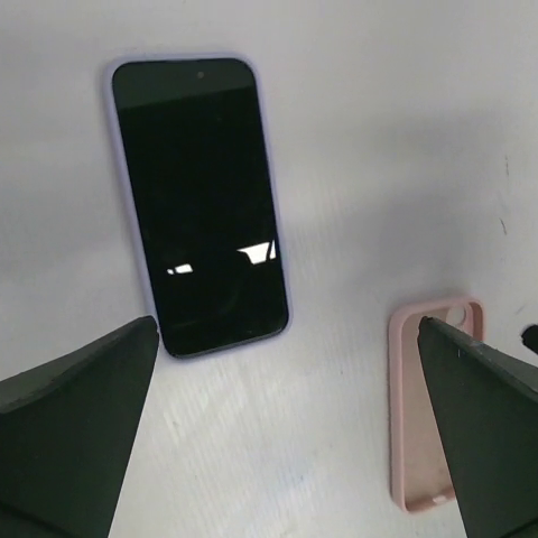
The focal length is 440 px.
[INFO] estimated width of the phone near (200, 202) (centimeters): 7
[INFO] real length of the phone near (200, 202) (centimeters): 15
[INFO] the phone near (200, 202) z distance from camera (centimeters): 22
